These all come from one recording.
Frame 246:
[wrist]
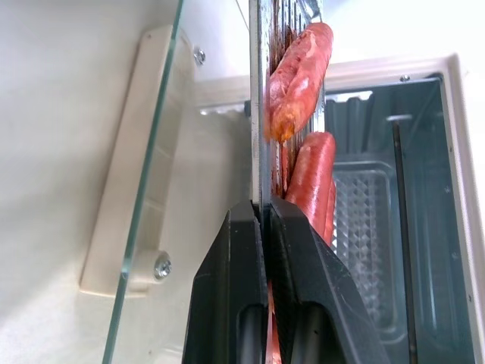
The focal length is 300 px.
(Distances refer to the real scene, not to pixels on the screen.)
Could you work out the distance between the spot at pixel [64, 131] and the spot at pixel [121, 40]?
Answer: 7.3 centimeters.
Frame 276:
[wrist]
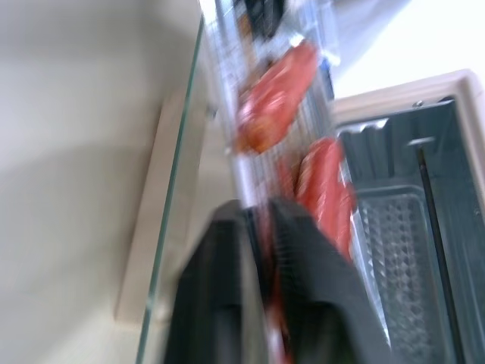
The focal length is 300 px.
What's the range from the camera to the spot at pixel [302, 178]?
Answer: 13.0 centimeters.
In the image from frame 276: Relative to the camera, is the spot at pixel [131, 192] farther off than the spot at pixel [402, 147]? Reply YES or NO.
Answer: NO.
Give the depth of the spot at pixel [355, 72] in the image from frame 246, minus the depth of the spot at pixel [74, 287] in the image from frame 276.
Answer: 13.5 centimeters.
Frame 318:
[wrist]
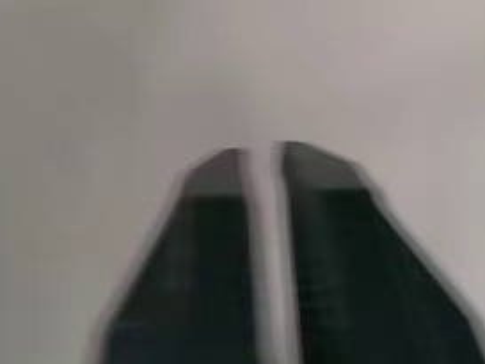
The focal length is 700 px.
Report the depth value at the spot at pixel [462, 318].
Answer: 6.8 centimeters.
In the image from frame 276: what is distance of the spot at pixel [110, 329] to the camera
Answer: 15.1 centimeters.
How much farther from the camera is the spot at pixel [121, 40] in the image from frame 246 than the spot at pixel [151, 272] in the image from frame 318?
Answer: 10.6 centimeters.
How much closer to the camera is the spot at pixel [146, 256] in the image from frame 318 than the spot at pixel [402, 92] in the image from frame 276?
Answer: 19.9 centimeters.
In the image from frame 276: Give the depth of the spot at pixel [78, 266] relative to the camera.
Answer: 14.3 centimeters.
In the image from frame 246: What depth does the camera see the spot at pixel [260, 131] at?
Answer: 8.7 centimeters.
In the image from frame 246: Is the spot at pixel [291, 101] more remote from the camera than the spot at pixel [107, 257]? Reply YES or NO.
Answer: NO.
